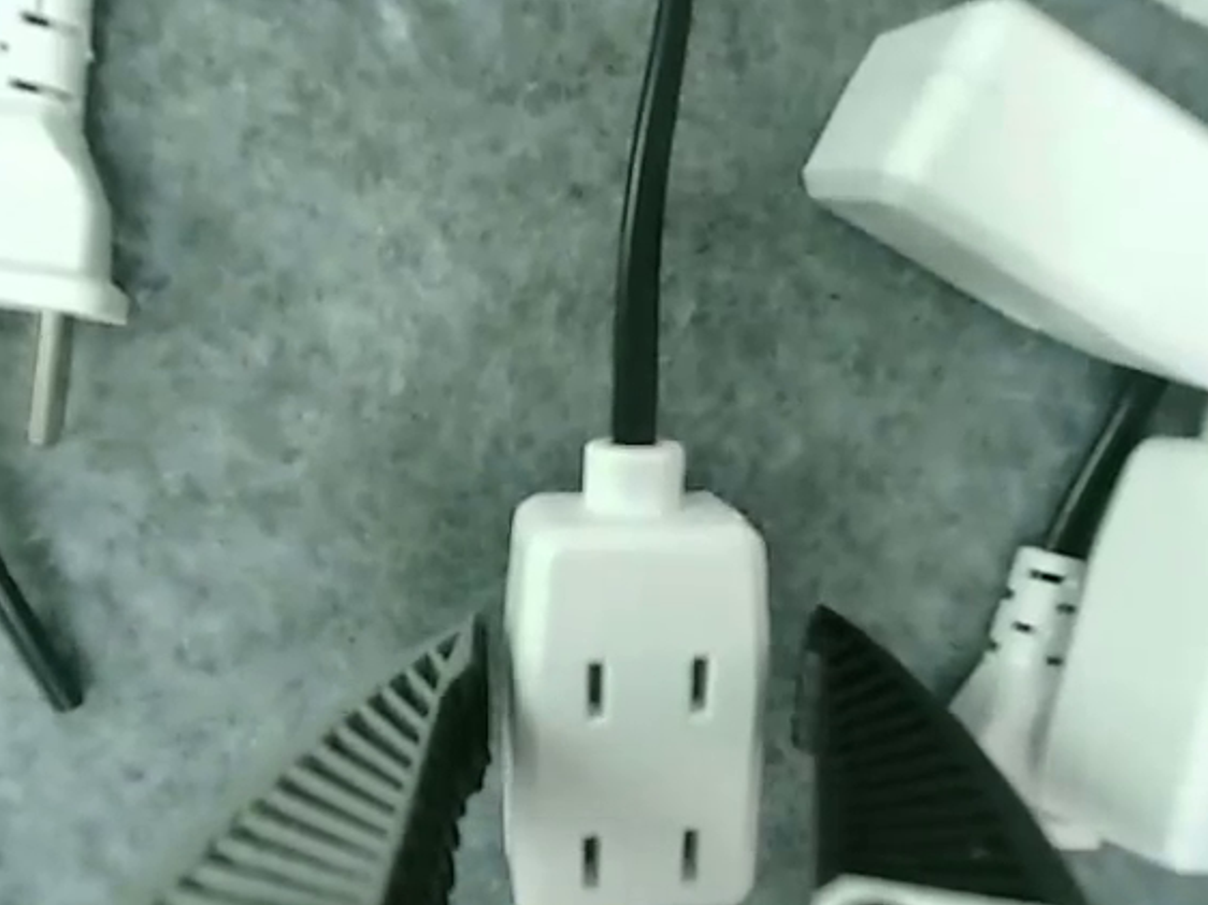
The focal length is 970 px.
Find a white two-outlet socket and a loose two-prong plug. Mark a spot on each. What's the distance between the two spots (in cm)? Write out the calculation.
White two-outlet socket: at (635, 697), depth: about 11.0 cm
Loose two-prong plug: at (11, 192), depth: about 10.2 cm
Gap in the image plane: about 8.5 cm
Depth gap = 11.0 - 10.2 = 0.8 cm
Straight-line distance = sqrt(gap in the image plane^2 + depth gap^2) = sqrt(8.5^2 + 0.8^2) = 8.5 cm
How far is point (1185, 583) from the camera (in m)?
0.118
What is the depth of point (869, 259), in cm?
12.1
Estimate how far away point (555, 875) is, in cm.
11.5
